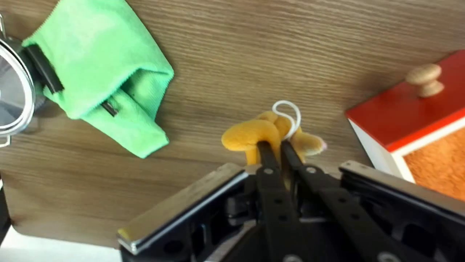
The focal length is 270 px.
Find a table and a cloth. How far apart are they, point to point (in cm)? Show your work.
Table: at (218, 65), depth ≈ 26.1 cm
Cloth: at (94, 62), depth ≈ 25.3 cm
Gap across the image ≈ 11.7 cm
Depth gap = 26.1 - 25.3 = 0.8 cm
Distance = √(gap across the image² + depth gap²) = √(11.7² + 0.8²) = 11.7 cm
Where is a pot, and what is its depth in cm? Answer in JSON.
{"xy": [14, 91], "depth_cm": 26.2}
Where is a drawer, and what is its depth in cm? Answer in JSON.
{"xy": [392, 112], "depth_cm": 23.0}
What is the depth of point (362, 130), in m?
0.24
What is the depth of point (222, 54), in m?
0.26
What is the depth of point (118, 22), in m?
0.24
